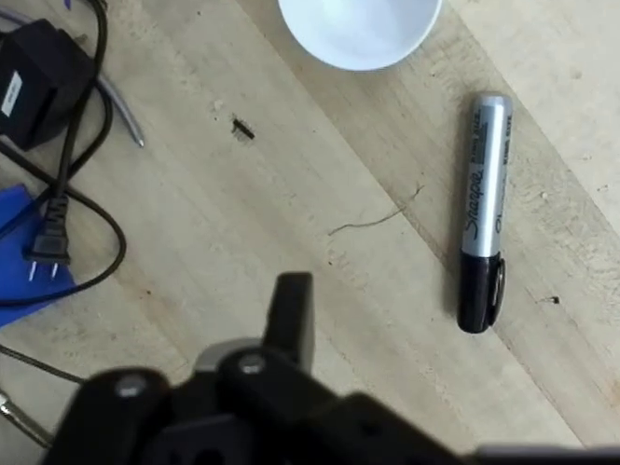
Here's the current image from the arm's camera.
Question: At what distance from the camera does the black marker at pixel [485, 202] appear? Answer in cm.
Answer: around 36.6 cm

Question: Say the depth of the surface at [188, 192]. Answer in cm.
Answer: around 43.5 cm

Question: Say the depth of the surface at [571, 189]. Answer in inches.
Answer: around 14.7 in

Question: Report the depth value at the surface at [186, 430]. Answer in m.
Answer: around 0.113 m

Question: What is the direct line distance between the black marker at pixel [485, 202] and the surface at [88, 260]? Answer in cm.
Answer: around 26.5 cm

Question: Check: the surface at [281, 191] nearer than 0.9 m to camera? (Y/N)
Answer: Y

